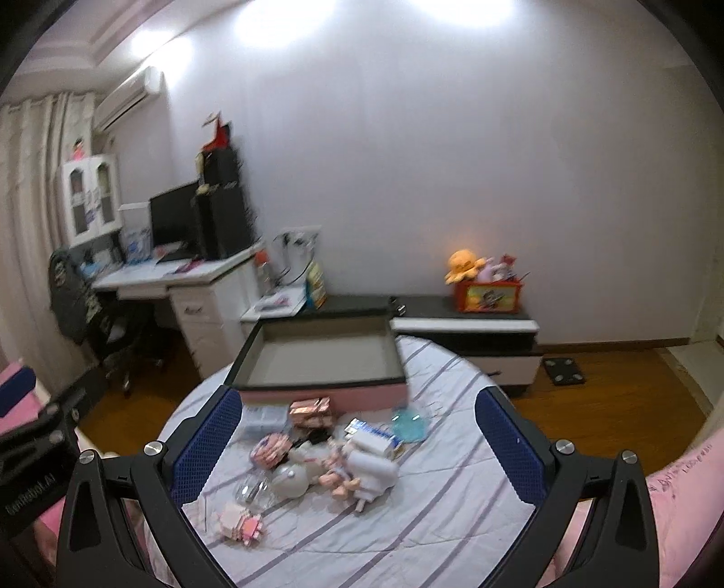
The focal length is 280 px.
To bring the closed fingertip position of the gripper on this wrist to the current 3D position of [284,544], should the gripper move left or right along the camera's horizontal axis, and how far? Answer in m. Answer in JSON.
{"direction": "left", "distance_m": 0.078}

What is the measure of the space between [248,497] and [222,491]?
38 millimetres

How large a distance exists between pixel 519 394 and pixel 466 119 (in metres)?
1.47

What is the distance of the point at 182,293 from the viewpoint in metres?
1.16

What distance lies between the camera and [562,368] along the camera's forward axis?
1.36 metres

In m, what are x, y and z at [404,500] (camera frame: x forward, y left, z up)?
(0.261, -0.054, -0.217)

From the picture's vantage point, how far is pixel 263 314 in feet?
4.49

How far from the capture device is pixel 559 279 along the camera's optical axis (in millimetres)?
1342

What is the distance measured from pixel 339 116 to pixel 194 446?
1543mm

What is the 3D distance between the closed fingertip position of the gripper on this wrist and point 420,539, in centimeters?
22.9

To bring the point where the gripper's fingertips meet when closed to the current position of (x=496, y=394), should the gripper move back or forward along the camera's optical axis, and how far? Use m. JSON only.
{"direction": "back", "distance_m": 0.034}

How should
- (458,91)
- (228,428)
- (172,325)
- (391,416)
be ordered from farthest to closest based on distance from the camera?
(172,325) → (458,91) → (391,416) → (228,428)

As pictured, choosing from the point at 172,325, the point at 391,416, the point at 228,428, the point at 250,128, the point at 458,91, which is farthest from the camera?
the point at 172,325

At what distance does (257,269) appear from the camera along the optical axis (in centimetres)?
149.9

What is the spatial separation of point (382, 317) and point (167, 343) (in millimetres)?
2173

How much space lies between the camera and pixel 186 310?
3.953 ft

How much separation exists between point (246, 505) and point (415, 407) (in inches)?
10.95

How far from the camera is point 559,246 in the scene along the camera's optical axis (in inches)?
49.80

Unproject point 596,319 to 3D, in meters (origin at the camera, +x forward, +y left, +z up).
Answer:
(1.374, -1.626, -0.063)

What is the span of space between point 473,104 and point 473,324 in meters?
1.13

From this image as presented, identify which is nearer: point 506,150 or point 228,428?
point 228,428

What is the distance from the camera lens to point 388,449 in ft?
1.00

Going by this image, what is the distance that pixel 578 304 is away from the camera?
137.0 centimetres

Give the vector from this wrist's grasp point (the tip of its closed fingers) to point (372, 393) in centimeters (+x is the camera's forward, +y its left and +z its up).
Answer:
(25.8, -2.1, -8.2)

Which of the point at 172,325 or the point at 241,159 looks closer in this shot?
the point at 241,159

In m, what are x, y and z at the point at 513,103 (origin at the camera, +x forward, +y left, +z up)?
(0.989, -0.826, 1.090)
